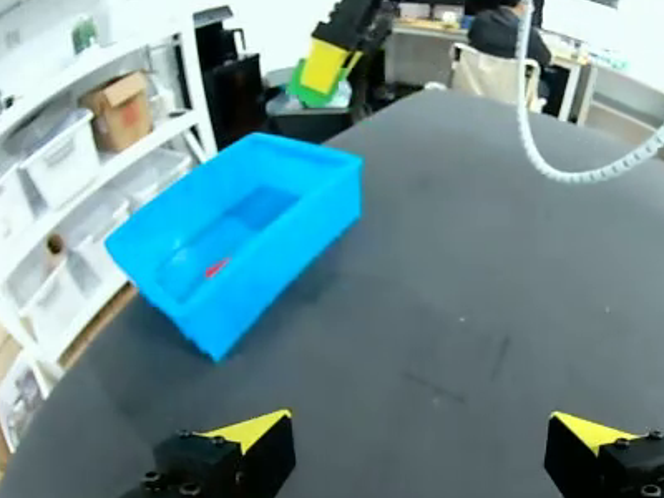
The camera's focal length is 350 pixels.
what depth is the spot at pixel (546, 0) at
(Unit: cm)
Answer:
182.0 cm.
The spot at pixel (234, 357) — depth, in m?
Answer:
0.271 m.
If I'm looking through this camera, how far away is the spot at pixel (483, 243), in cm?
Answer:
33.8 cm.
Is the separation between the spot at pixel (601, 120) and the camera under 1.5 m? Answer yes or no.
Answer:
No.
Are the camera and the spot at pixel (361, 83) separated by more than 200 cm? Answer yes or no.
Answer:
No.
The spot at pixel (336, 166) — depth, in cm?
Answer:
35.7 cm.
